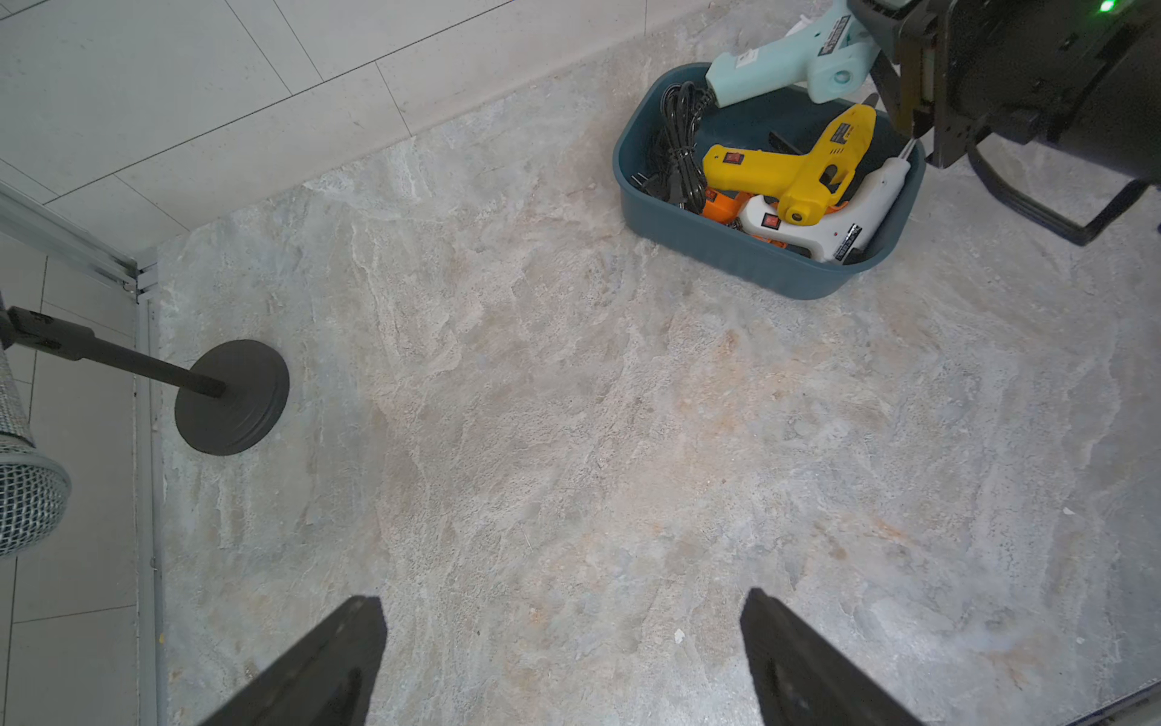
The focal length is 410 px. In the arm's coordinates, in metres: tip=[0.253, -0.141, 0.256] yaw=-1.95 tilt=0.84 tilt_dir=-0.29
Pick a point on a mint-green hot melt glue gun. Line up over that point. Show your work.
Mint-green hot melt glue gun: at (784, 62)
Spot straight below the gripper: (594, 564)
Gap right in the image ≈ 0.170 m
Gap up in the image ≈ 0.360 m
Image right, in the arm's axes = (cos(yaw), sin(yaw)) = (cos(-1.95), sin(-1.95)) = (-0.370, -0.929)
Image up, in the arm's axes = (-sin(yaw), cos(yaw)) = (0.929, -0.370)
Move = gap right × image right + gap up × image up = 0.170 × (-0.370, -0.929) + 0.360 × (0.929, -0.370) = (0.272, -0.291) m
Target = tip + move = (0.253, -0.141) + (0.272, -0.291) = (0.525, -0.432) m
Distance to move = √(0.272² + (-0.291)²) = 0.398 m
Already lined up (within 0.02 m)? 0.398 ≥ 0.02, so no
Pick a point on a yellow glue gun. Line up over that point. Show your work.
Yellow glue gun: at (811, 164)
Spot straight below the gripper: (594, 564)
Gap right in the image ≈ 0.198 m
Gap up in the image ≈ 0.298 m
Image right, in the arm's axes = (cos(yaw), sin(yaw)) = (cos(-1.95), sin(-1.95)) = (-0.370, -0.929)
Image up, in the arm's axes = (-sin(yaw), cos(yaw)) = (0.929, -0.370)
Move = gap right × image right + gap up × image up = 0.198 × (-0.370, -0.929) + 0.298 × (0.929, -0.370) = (0.204, -0.294) m
Target = tip + move = (0.253, -0.141) + (0.204, -0.294) = (0.457, -0.435) m
Distance to move = √(0.204² + (-0.294)²) = 0.358 m
Already lined up (within 0.02 m)? 0.358 ≥ 0.02, so no
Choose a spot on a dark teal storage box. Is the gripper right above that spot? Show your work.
Dark teal storage box: at (742, 252)
Spot straight below the gripper: (594, 564)
Gap right in the image ≈ 0.139 m
Gap up in the image ≈ 0.240 m
Image right, in the arm's axes = (cos(yaw), sin(yaw)) = (cos(-1.95), sin(-1.95)) = (-0.370, -0.929)
Image up, in the arm's axes = (-sin(yaw), cos(yaw)) = (0.929, -0.370)
Move = gap right × image right + gap up × image up = 0.139 × (-0.370, -0.929) + 0.240 × (0.929, -0.370) = (0.172, -0.218) m
Target = tip + move = (0.253, -0.141) + (0.172, -0.218) = (0.425, -0.359) m
Distance to move = √(0.172² + (-0.218)²) = 0.278 m
Lined up (within 0.02 m)? 0.278 ≥ 0.02, so no
